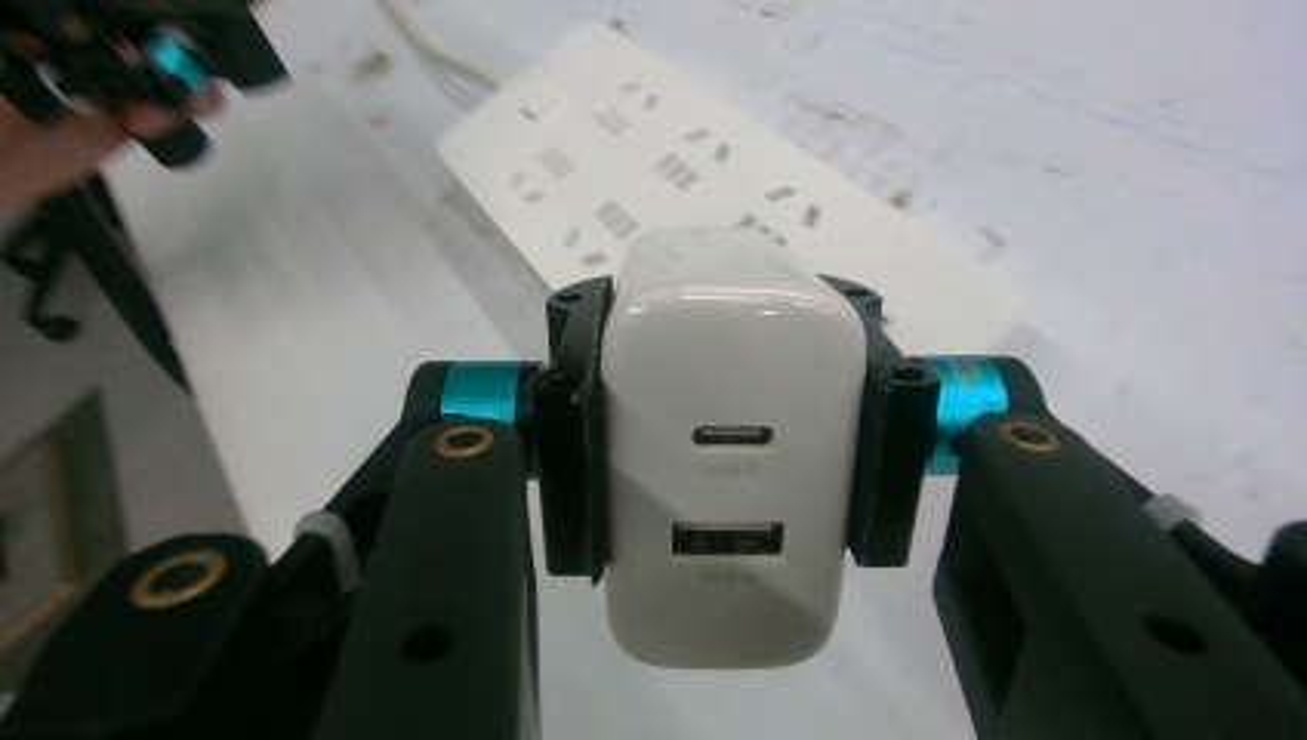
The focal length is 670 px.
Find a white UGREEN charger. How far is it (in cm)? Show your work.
Pixel: (732, 368)
Opposite edges: (608, 448), (852, 448)
Size in pixels = 852 - 608 = 244 px
True size ≈ 3.2 cm
Distance = focal length · true size / size in pixels = 670 · 3.2 / 244 = 8.8 cm
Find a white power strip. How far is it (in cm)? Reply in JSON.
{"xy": [605, 152], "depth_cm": 23.4}
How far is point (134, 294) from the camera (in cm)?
36.0
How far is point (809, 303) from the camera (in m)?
0.081
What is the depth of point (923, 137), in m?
0.229
